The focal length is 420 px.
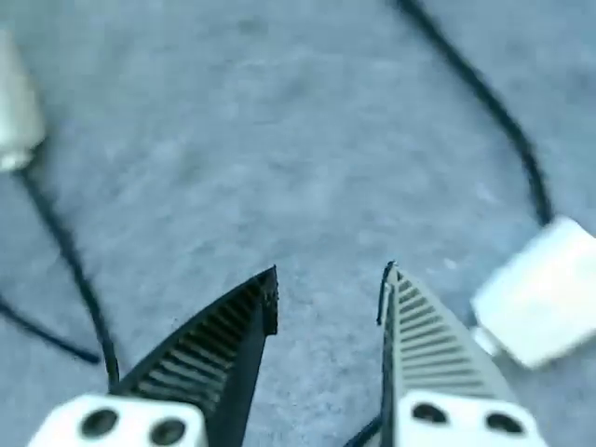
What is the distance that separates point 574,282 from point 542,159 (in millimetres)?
45

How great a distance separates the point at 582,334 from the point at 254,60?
0.155 metres

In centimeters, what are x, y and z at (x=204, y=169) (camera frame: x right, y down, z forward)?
(-3.9, -2.3, 17.4)

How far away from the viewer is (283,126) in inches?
6.47

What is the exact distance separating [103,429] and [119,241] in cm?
12.8

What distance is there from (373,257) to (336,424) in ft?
0.275

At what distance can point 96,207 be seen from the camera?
18.6 cm

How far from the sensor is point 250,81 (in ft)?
0.531

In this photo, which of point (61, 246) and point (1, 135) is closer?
point (1, 135)

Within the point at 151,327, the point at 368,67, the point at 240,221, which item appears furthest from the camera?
the point at 151,327

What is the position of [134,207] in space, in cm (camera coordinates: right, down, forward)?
(-7.1, -0.8, 18.3)

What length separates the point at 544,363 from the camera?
173 millimetres

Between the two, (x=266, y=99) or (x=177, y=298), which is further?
(x=177, y=298)

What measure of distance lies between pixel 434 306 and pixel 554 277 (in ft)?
0.212

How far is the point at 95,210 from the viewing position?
0.187m

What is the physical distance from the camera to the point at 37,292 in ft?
0.668

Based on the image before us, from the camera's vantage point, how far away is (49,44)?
0.559 feet

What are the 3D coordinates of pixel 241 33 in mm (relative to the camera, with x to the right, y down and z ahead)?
(-21, -71, 158)

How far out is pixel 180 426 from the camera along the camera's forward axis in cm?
7.4

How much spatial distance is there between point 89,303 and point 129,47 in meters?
0.116

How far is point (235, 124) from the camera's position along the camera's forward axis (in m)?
0.167

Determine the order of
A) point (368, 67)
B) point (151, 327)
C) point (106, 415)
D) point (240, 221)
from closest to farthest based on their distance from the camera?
point (106, 415), point (368, 67), point (240, 221), point (151, 327)
